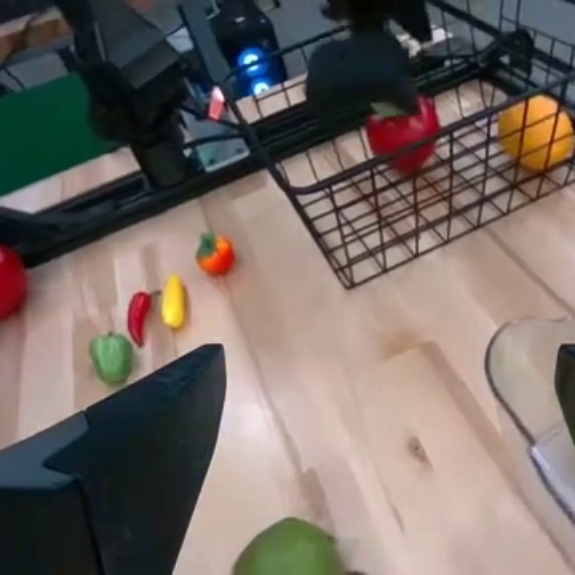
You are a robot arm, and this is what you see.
<question>Sweeping right in the camera image, does the gripper travel away from or toward the orange pepper @ x=214, y=256? Format: JSON</question>
<answer>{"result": "away from"}</answer>
<question>Does dragging the long red pepper @ x=139, y=305 leftward take it away from the middle of the image? Format: JSON</question>
<answer>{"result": "yes"}</answer>
